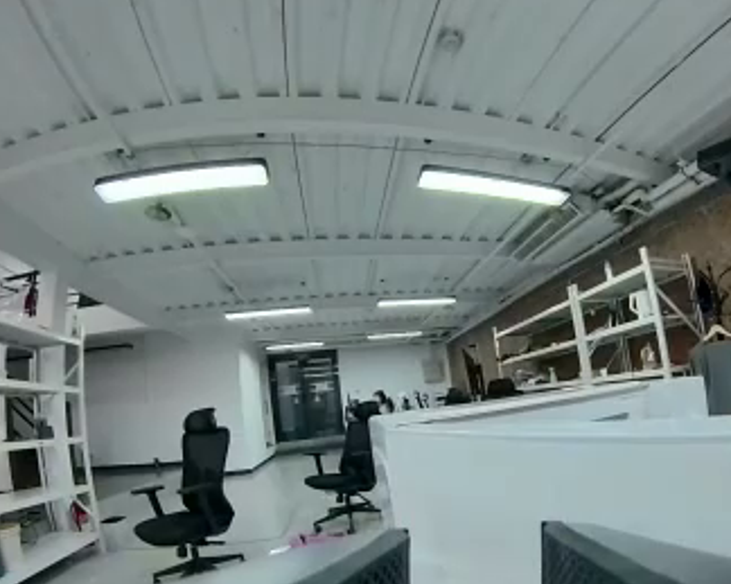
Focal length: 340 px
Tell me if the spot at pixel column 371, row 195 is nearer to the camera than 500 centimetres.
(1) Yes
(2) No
(1) Yes
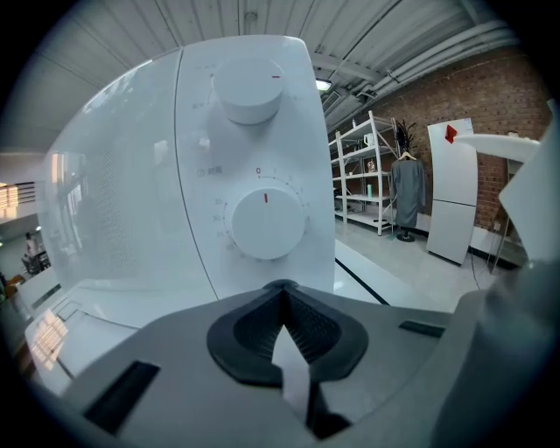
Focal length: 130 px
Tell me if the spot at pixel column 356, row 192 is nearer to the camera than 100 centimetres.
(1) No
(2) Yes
(1) No
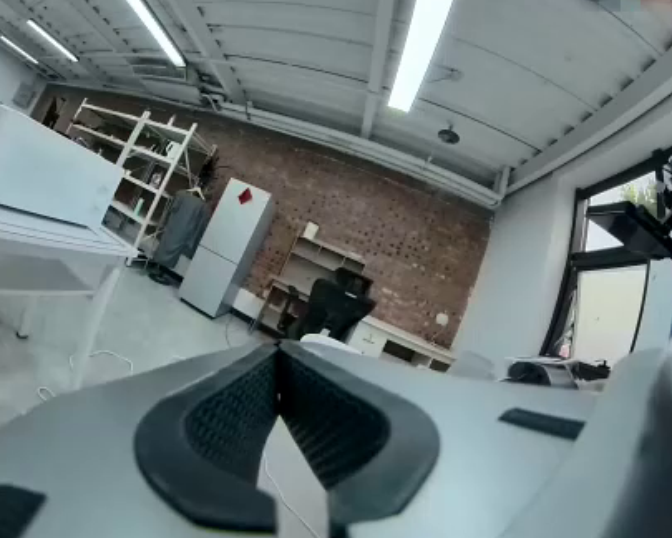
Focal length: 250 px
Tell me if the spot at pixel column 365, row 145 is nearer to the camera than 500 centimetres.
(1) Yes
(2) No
(1) Yes
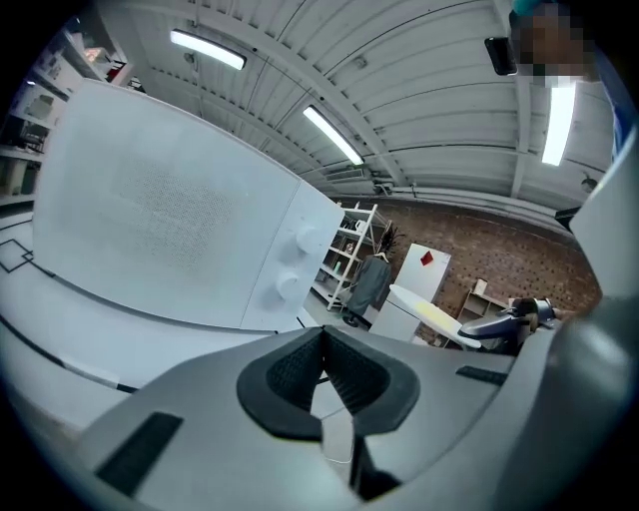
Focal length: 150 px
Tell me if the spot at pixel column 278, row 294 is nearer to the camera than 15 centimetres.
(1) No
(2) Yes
(1) No
